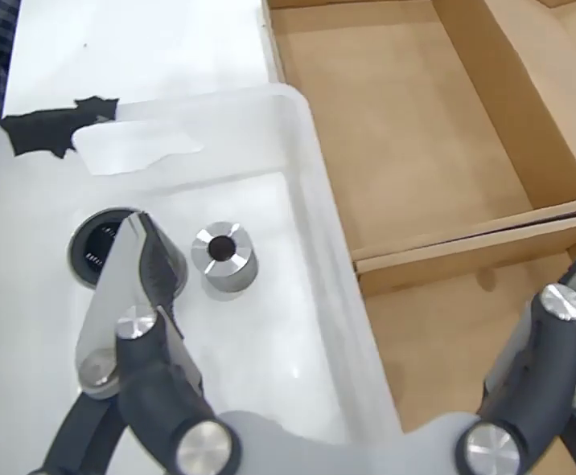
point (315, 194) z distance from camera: 230mm
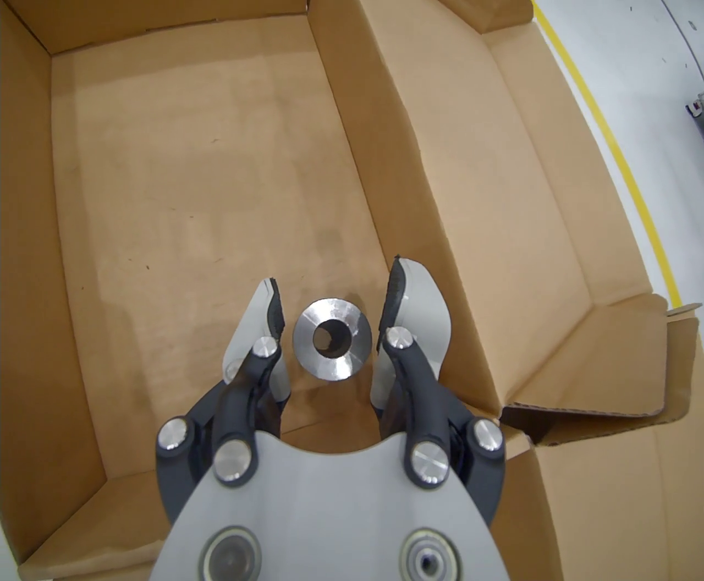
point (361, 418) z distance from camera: 163mm
